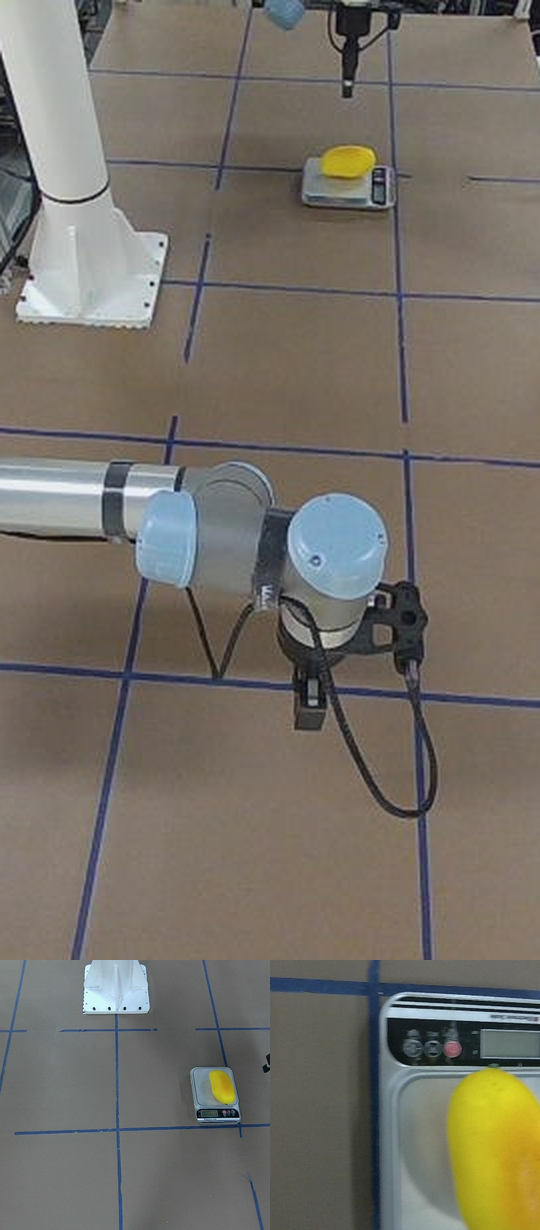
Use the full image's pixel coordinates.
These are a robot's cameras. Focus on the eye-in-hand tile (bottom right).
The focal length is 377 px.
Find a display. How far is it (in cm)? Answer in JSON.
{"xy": [512, 1043], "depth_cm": 28.6}
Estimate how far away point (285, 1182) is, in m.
0.267
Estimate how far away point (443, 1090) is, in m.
0.258
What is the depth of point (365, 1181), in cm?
28.0
